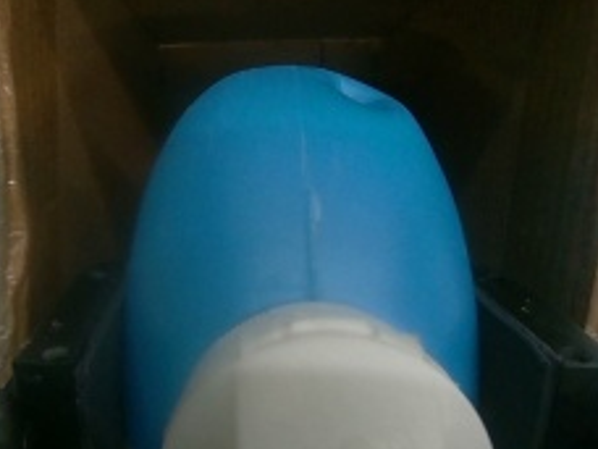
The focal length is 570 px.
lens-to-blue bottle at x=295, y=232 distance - 7.6 centimetres.
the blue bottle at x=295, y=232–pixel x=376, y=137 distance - 2.2 centimetres.
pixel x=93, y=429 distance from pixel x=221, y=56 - 18.8 centimetres.
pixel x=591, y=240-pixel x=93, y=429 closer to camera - Pixel x=93, y=429.
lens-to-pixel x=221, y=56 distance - 23.4 centimetres.
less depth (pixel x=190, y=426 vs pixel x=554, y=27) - Pixel x=190, y=426.
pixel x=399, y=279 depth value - 7.9 centimetres.
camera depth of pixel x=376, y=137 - 8.9 centimetres.
